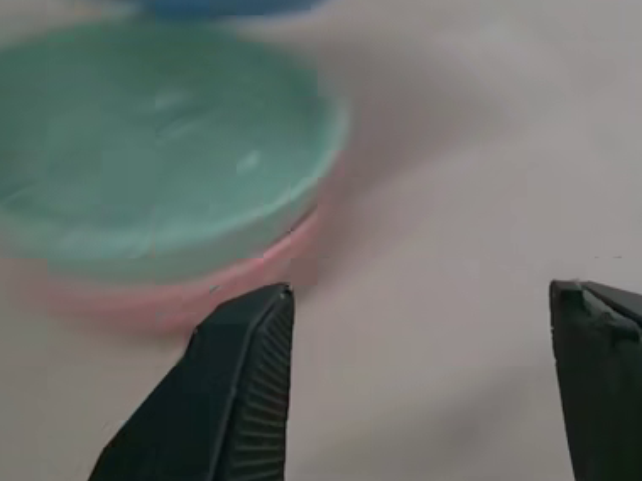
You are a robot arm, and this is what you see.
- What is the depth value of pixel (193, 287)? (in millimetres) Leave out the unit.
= 212
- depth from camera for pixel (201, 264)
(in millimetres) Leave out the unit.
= 204
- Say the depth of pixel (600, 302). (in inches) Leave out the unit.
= 3.3
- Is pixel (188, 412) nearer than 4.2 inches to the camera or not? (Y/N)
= Y
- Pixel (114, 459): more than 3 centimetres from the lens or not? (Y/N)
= Y
